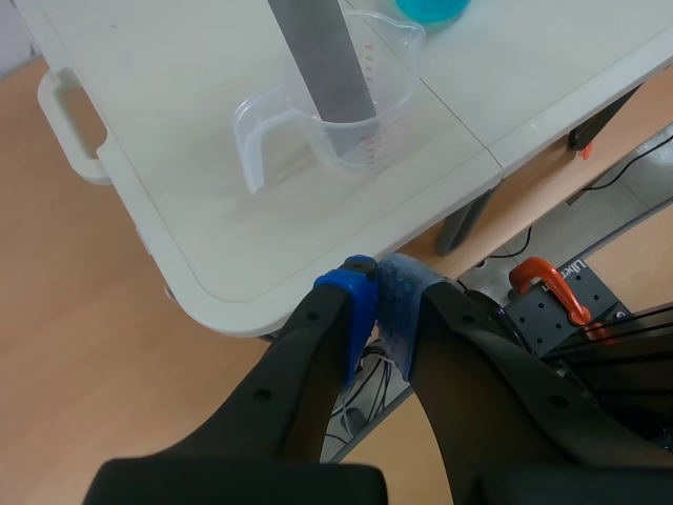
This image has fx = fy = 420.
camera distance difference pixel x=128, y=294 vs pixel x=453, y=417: 463 millimeters.
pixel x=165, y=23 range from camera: 393 millimeters.
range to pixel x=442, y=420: 97 millimeters.
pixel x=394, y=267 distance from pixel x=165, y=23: 401 millimeters.
